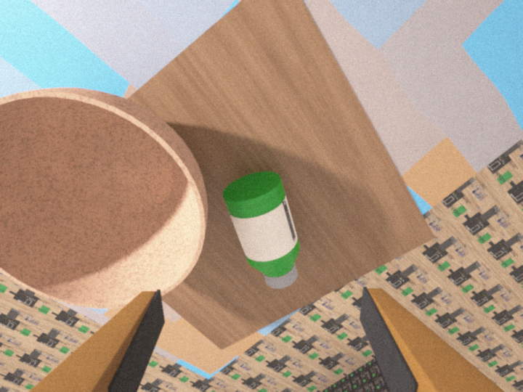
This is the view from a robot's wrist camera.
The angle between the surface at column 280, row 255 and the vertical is 72°.
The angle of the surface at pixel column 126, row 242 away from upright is 39°.
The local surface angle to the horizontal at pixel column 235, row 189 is 90°.
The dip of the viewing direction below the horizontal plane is 63°.
